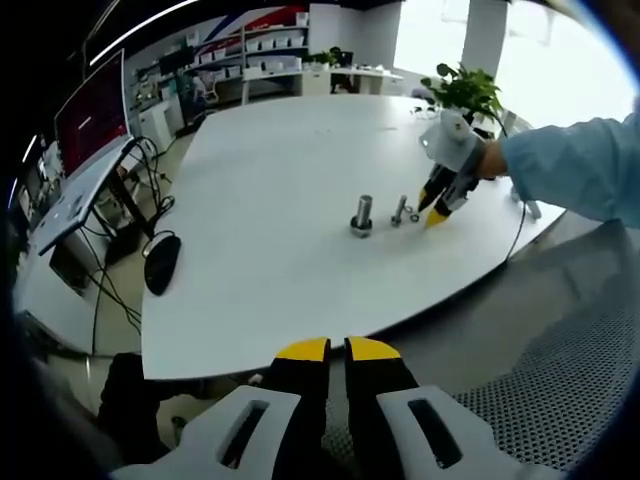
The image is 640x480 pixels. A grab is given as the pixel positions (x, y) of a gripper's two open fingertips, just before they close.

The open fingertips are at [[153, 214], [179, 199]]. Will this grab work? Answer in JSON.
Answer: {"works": true}

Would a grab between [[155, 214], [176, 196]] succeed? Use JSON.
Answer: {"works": true}

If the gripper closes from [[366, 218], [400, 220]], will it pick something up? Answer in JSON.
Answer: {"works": false, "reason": "finger_hits_object"}

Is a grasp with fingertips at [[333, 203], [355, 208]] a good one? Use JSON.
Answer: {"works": false, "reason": "finger_hits_object"}

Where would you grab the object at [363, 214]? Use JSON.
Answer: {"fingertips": [[346, 213], [380, 215]]}

